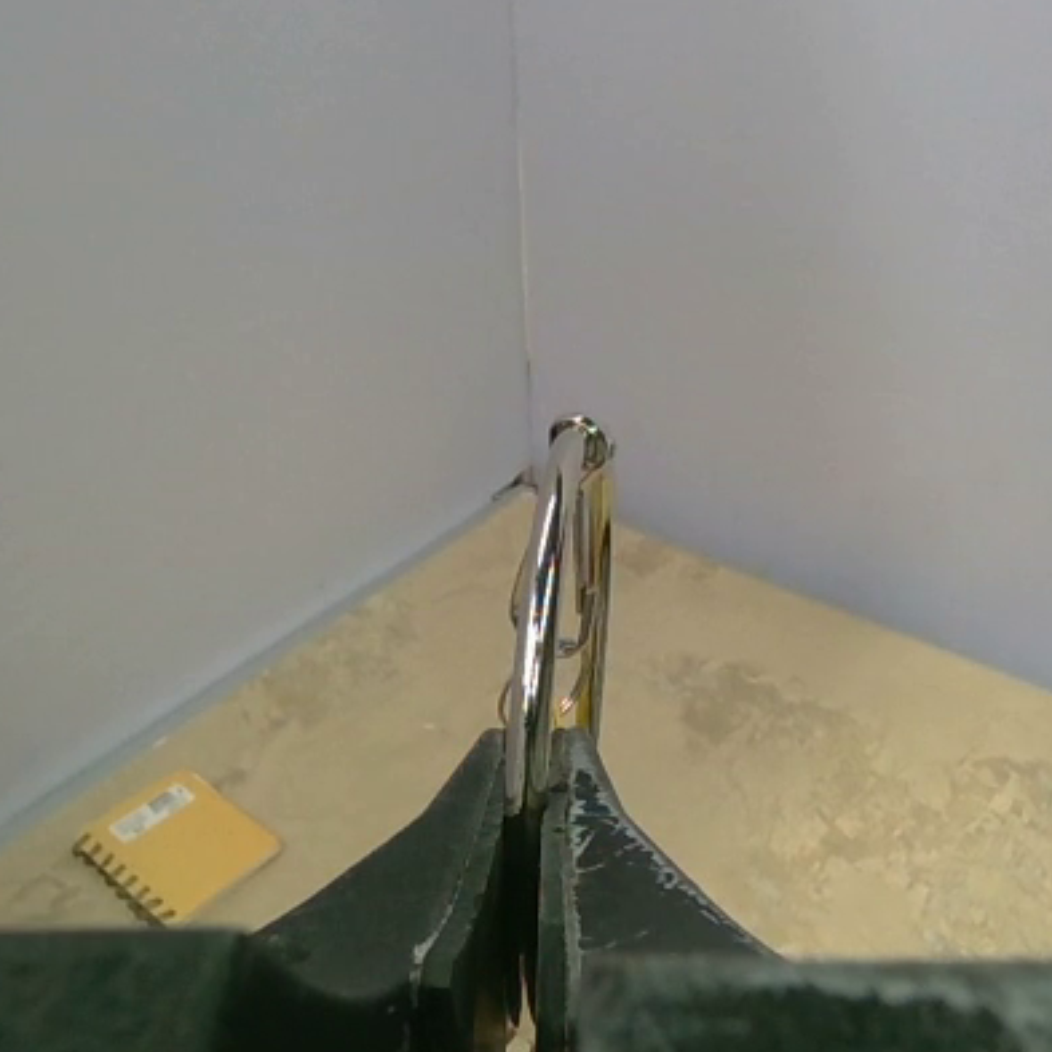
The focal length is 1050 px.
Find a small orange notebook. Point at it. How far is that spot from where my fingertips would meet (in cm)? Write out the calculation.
Where the fingertips would meet: at (536, 752), depth ~ 14.8 cm
Small orange notebook: at (172, 847), depth ~ 63.2 cm
Ahead = object depth - fingertip depth = 63.2 - 14.8 = 48.4 cm
Right of the fingertips ~ -24.9 cm
Down from the fingertips ~ 14.0 cm
Distance = sqrt(ahead**2 + right**2 + down**2) = sqrt(48.4**2 + (-24.9)**2 + 14.0**2) = 56.2 cm
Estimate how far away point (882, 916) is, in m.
0.60
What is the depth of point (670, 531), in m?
0.97
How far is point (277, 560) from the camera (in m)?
0.81
